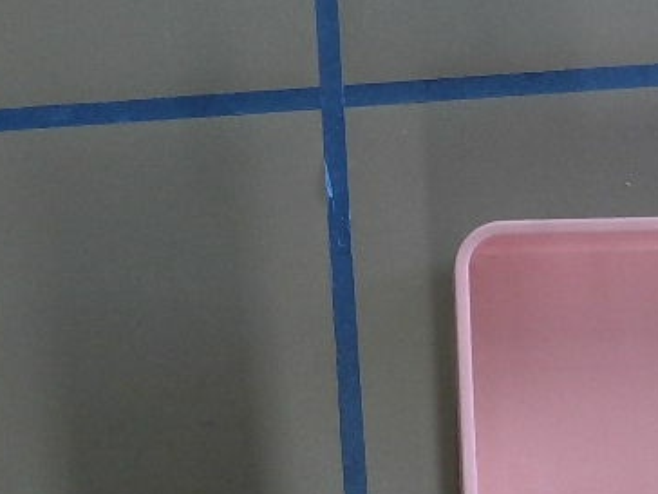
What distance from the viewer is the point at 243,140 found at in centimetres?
37.2

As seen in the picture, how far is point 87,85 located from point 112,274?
3.35 inches

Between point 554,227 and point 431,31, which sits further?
point 431,31

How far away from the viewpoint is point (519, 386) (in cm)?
36.5

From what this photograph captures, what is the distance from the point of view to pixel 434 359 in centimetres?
36.9

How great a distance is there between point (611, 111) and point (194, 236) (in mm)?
193

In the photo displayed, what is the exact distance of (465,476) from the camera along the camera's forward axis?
0.268 meters

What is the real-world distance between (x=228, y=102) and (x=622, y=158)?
177 mm

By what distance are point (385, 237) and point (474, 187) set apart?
0.148 feet

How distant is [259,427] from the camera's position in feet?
1.227

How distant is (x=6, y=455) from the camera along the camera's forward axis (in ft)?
1.245

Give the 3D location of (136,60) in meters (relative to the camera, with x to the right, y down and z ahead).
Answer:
(-0.086, -0.084, 0.374)

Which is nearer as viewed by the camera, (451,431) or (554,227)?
(554,227)

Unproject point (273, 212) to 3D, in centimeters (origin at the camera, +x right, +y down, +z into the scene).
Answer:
(-2.4, -1.5, 37.2)

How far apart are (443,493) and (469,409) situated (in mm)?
119

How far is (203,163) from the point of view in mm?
373

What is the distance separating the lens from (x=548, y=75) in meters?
0.366

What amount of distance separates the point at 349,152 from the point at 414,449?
13.3 cm

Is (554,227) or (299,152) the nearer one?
(554,227)

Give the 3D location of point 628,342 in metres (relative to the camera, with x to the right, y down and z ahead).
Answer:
(0.130, 0.042, 0.362)

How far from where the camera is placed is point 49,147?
1.235 feet
